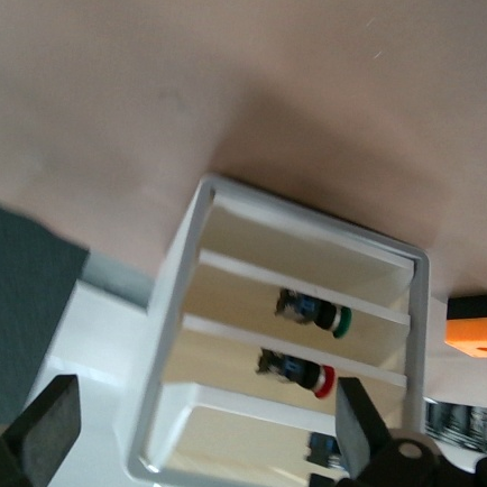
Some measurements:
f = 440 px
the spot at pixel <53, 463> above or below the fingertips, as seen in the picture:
below
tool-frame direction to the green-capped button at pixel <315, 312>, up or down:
down
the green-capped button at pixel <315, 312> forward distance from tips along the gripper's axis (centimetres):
29.7
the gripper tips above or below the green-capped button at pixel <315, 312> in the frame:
below
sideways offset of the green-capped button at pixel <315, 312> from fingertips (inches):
right 3.8
